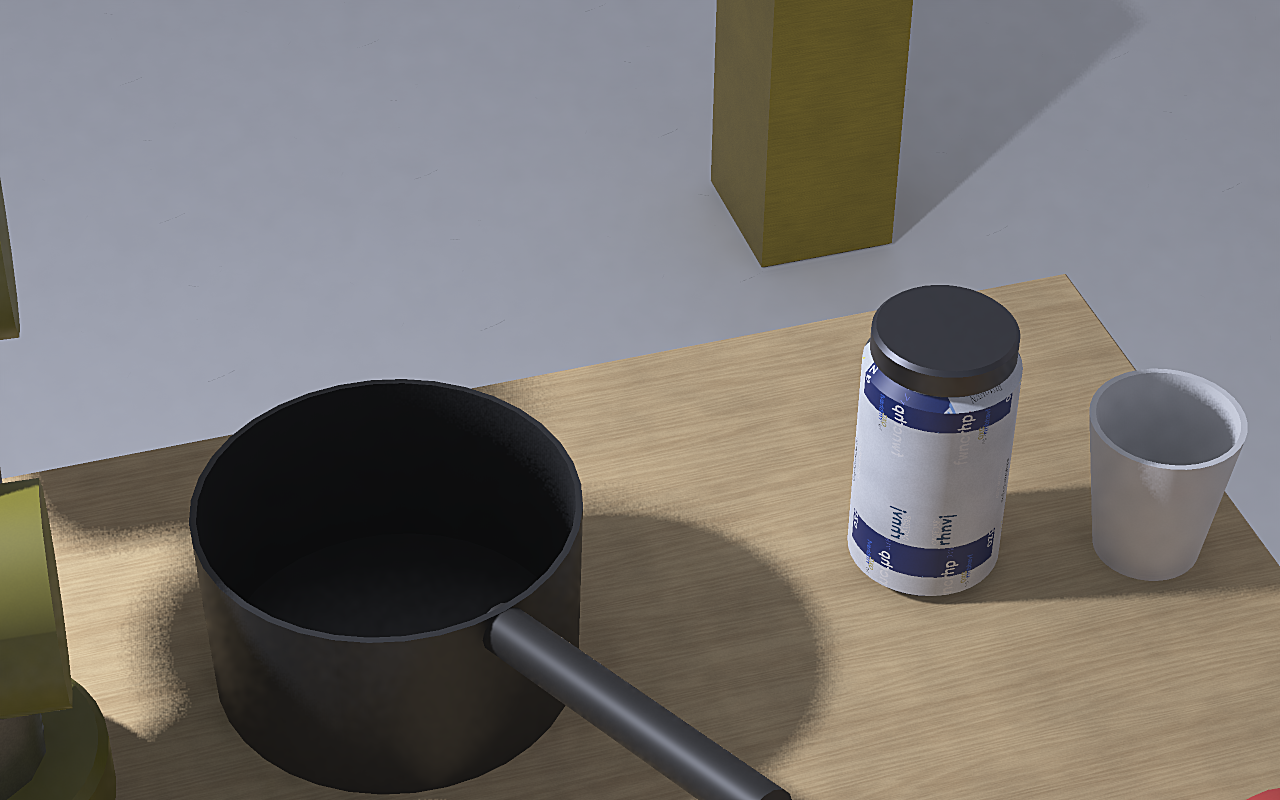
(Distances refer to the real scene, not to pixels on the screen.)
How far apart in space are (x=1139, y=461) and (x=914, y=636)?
0.13 m

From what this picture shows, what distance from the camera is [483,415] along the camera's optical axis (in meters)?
1.20

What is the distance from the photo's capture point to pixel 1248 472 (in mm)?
2412

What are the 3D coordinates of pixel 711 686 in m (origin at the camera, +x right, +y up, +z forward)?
(0.032, -0.129, 1.187)

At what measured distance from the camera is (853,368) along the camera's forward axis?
1.36 meters

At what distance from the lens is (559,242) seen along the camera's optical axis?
2675 millimetres

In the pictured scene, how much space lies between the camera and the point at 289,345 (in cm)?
254.2

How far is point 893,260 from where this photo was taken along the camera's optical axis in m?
2.66

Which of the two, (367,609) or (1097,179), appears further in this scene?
(1097,179)

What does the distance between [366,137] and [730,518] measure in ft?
5.30

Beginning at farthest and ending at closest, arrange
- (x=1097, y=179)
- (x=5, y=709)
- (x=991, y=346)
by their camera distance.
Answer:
(x=1097, y=179) > (x=991, y=346) > (x=5, y=709)

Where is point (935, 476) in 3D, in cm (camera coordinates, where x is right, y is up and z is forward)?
(13.2, -3.4, 117.7)

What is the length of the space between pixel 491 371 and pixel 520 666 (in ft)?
4.76

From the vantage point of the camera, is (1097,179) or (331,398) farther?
(1097,179)

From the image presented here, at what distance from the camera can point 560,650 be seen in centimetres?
106.1

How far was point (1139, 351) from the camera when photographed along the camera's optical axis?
2.55 metres

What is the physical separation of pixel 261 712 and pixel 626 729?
0.19 metres

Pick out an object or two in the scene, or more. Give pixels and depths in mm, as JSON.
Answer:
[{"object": "pot", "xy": [405, 558], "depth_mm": 1243}]
